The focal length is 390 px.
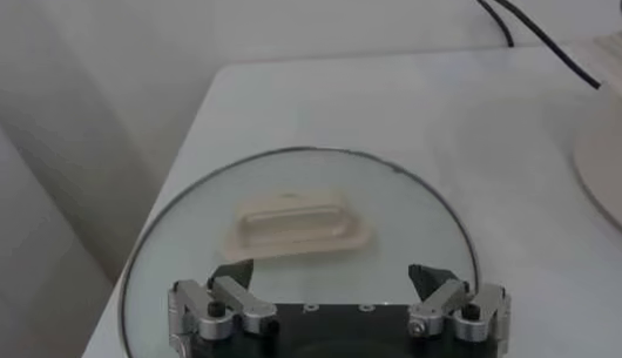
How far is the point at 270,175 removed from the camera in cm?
39.6

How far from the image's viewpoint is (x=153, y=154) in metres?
0.70

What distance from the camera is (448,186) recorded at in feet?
1.23

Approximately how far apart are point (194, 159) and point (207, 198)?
74 millimetres

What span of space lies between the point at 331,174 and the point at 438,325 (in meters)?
0.25

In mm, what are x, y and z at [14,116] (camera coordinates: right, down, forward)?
(-501, -105, 646)

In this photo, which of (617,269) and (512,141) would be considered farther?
(512,141)

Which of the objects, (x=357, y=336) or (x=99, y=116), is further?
(x=99, y=116)

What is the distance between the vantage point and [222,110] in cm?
50.6

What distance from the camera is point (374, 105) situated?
0.49 m

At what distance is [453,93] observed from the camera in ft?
1.63

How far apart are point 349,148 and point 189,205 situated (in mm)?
179

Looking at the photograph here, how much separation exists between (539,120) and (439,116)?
111 mm

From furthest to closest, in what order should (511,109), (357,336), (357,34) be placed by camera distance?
(357,34), (511,109), (357,336)

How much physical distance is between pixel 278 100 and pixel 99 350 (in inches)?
13.57

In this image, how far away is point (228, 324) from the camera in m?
0.15

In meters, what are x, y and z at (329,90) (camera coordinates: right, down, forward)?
(0.025, -0.119, 0.522)

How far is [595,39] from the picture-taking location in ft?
0.96

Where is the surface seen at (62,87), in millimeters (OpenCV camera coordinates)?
(-398, -147, 614)

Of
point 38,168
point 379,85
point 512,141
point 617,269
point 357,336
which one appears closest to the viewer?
point 357,336

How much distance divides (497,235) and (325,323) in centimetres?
23.5

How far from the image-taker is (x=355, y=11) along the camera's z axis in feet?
1.81

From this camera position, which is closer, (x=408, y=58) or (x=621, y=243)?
(x=621, y=243)
